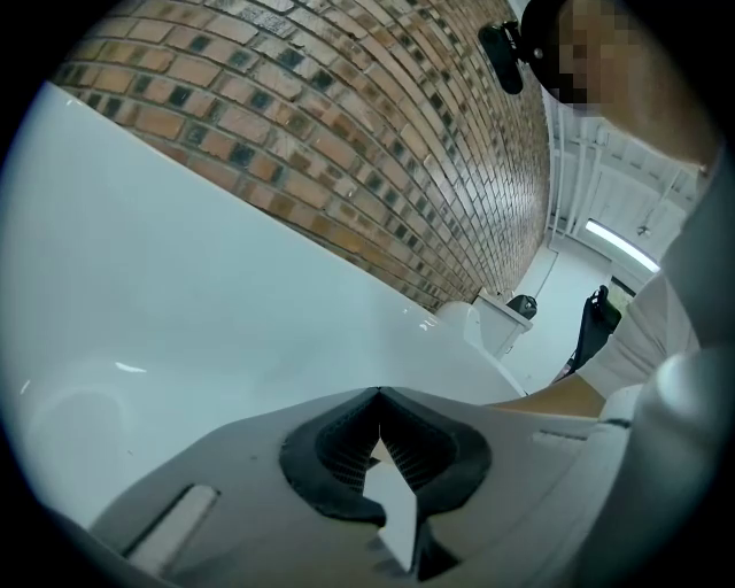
Along the viewing direction, how far away is the surface at (264,160)? Roughly is fine. -> Approx. 27 cm
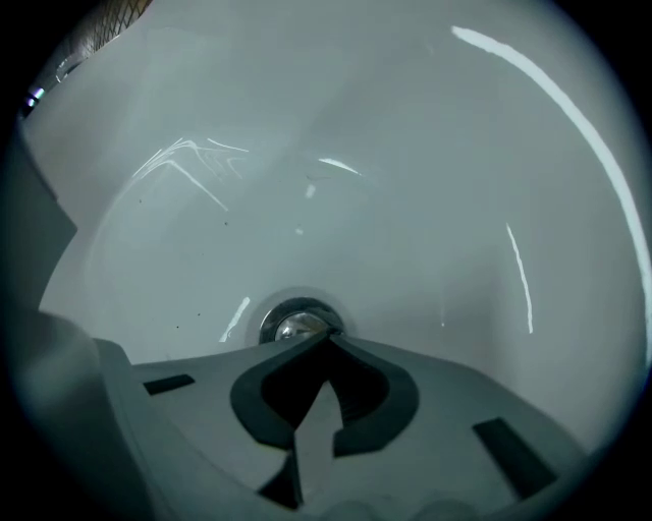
Along the viewing direction, how far away is the surface at (240,122)? Roughly is fine. -> Approx. 16 cm
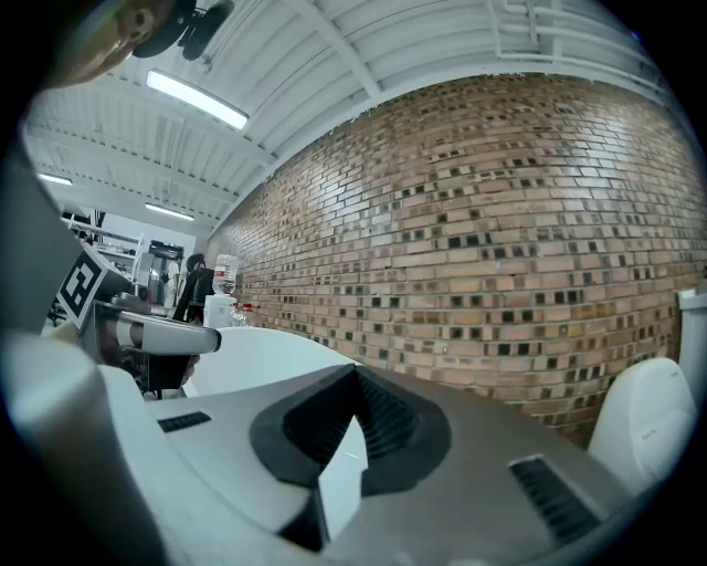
Along the viewing direction, how far away is the surface at (317,159)? Roughly is fine. -> Approx. 126 cm
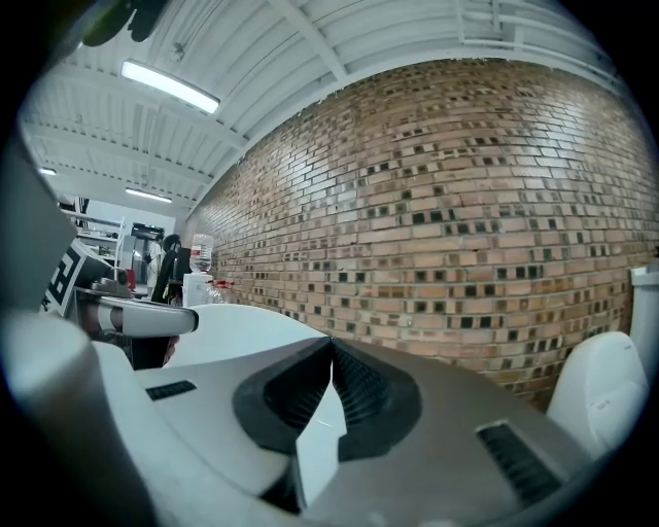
Along the viewing direction, how far away is the surface at (258,280)? Roughly is fine. -> Approx. 110 cm
